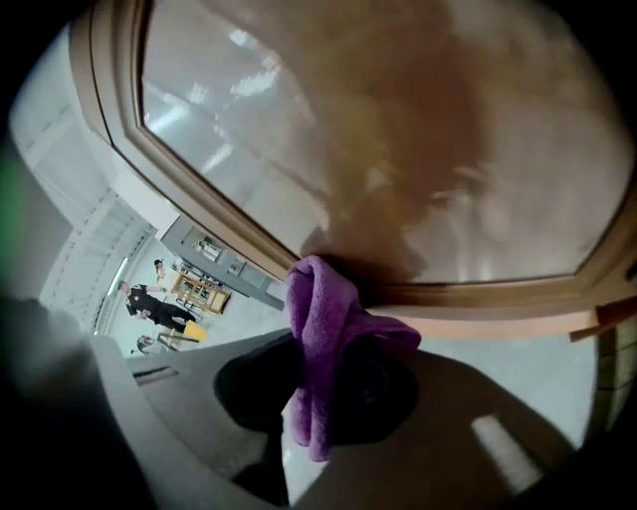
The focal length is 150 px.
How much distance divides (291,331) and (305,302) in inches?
0.83

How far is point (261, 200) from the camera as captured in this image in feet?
0.236

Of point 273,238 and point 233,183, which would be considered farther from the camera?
point 273,238

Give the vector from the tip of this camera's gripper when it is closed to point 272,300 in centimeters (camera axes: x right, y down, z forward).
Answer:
(-27.2, 22.2, 74.1)

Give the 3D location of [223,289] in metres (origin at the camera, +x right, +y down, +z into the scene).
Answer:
(-1.272, 0.470, 1.772)

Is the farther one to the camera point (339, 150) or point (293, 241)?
point (293, 241)

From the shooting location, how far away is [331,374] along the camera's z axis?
0.073 meters

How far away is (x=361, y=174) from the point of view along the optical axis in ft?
0.154

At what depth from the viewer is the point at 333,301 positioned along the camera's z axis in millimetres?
85

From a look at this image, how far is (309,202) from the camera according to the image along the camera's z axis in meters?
0.065

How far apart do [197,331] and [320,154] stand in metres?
2.666

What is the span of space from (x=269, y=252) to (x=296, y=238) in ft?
0.096

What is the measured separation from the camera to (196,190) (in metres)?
0.071

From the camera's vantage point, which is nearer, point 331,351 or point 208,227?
point 331,351

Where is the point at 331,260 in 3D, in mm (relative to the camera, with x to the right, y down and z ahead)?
(9, 4, 100)

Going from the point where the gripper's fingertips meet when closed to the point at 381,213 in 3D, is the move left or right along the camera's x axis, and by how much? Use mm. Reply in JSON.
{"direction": "right", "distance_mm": 33}

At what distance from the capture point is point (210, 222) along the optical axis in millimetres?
96

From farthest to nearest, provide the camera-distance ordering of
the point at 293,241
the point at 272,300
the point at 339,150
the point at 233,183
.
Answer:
the point at 272,300, the point at 293,241, the point at 233,183, the point at 339,150

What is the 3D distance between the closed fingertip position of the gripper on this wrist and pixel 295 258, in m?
0.051

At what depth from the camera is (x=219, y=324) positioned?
5.093 ft

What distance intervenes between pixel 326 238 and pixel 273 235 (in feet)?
0.125

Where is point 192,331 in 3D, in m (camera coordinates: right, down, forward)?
(-1.835, 1.120, 1.650)

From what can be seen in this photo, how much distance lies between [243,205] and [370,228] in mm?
71

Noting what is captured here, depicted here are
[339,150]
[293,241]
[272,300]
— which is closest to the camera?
[339,150]

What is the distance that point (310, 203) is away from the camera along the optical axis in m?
0.065

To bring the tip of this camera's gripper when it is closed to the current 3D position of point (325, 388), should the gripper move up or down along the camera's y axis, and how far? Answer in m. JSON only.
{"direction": "down", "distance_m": 0.027}

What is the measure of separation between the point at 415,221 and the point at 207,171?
10.3 cm
